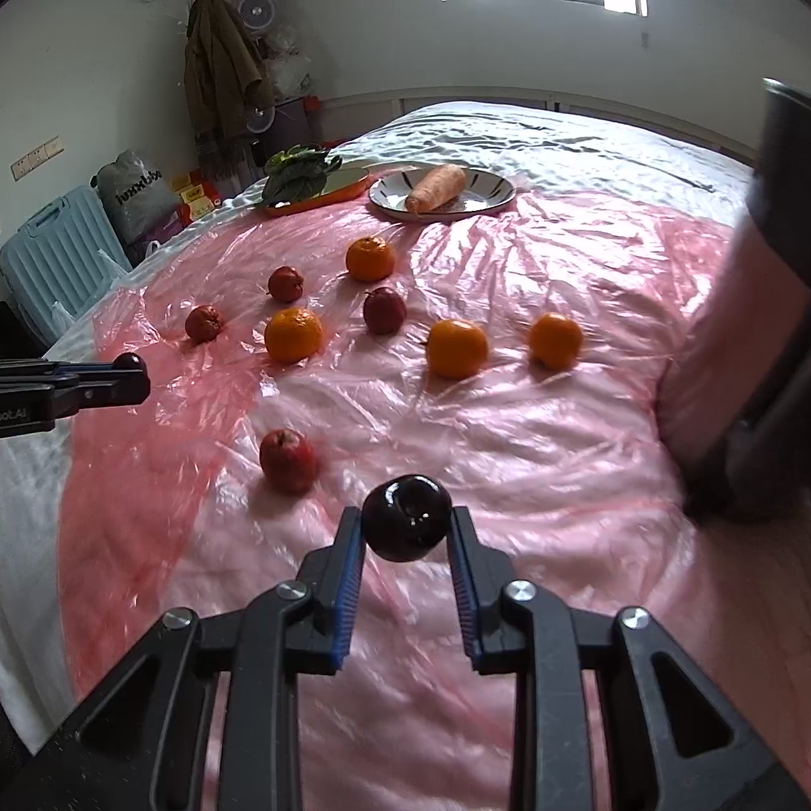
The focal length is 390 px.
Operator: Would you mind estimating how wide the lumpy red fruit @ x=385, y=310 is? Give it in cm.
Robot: 3.1 cm.
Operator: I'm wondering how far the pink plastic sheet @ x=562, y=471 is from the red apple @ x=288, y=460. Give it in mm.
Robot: 141 mm.
